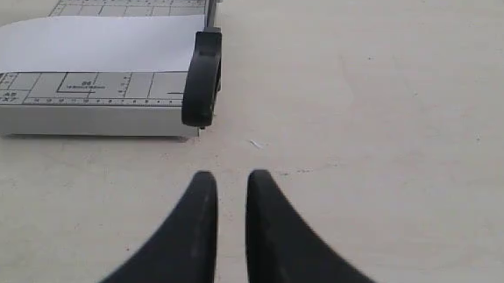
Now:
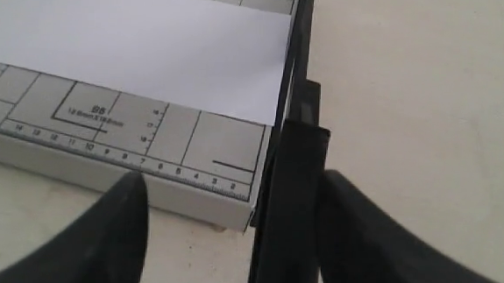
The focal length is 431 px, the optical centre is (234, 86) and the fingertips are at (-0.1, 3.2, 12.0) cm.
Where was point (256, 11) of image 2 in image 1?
[180, 16]
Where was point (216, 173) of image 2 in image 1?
[171, 98]
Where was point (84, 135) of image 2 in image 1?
[81, 96]
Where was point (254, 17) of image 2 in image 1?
[179, 20]
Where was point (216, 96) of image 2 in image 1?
[163, 63]
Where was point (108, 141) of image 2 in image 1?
[97, 96]
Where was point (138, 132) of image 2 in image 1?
[116, 89]
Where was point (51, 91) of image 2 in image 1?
[52, 80]
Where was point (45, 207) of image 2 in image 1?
[62, 153]
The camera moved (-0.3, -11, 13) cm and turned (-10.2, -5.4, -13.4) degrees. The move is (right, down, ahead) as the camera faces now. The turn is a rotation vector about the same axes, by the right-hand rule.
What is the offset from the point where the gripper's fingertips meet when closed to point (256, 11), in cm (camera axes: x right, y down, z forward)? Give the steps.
Match in image 1: (180, 16)
Lens distortion: small
With the camera's turn undone = (180, 16) rotated by (10.2, 5.4, 13.4) degrees = (247, -71)
Shift in y = -71 − 11 = -82 px
Pixels from centre = -71 − 86 = -157 px
Depth = (focal length × move down − pixels from centre × move ahead) ÷ shift = (431 × (-11) − (-157) × 13) ÷ (-82) = (-4741 − (-2041)) ÷ (-82) = -2700 ÷ (-82) = 32.9 cm
Right of the camera = (x − centre x) × depth ÷ focal length = (256 − 234) × 32.9 ÷ 431 = 1.7 cm
Down from the camera = (y − centre y) × depth ÷ focal length = (11 − 86) × 32.9 ÷ 431 = -5.7 cm
From the fingertips = (right, down, depth) − fingertips = (1.7, -5.7, 32.9) − (-0.1, 3.2, 12.0) = (1.8, -8.9, 20.9) cm
Is that point where the fingertips would close? no
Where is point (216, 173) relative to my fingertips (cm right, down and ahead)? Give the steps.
Match in image 1: (171, 98)
Lens distortion: small
With the camera's turn undone = (171, 98) rotated by (10.2, 5.4, 13.4) degrees = (219, 11)
Shift in y = 11 − 173 = -162 px
Pixels from centre = 11 − 86 = -75 px
Depth = (focal length × move down − pixels from centre × move ahead) ÷ shift = (431 × (-11) − (-75) × 13) ÷ (-162) = (-4741 − (-975)) ÷ (-162) = -3766 ÷ (-162) = 23.2 cm
Right of the camera = (x − centre x) × depth ÷ focal length = (216 − 234) × 23.2 ÷ 431 = -1.0 cm
Down from the camera = (y − centre y) × depth ÷ focal length = (173 − 86) × 23.2 ÷ 431 = 4.7 cm
From the fingertips = (right, down, depth) − fingertips = (-1.0, 4.7, 23.2) − (-0.1, 3.2, 12.0) = (-0.9, 1.5, 11.2) cm
Is that point where the fingertips would close? no
